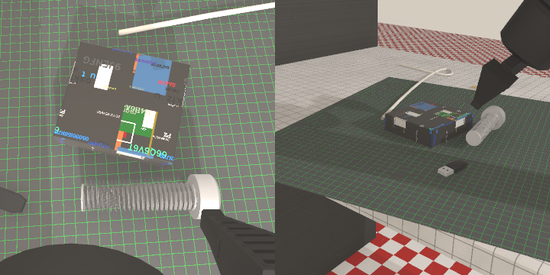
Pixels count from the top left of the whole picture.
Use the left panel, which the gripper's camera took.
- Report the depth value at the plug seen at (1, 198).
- 18.6 centimetres
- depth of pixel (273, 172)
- 22.3 centimetres
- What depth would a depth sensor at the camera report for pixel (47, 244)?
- 18.9 centimetres
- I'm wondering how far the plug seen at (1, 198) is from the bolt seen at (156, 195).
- 11.1 centimetres
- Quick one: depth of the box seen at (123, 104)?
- 19.8 centimetres
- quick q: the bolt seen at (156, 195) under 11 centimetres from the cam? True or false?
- false
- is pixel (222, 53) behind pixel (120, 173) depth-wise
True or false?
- true
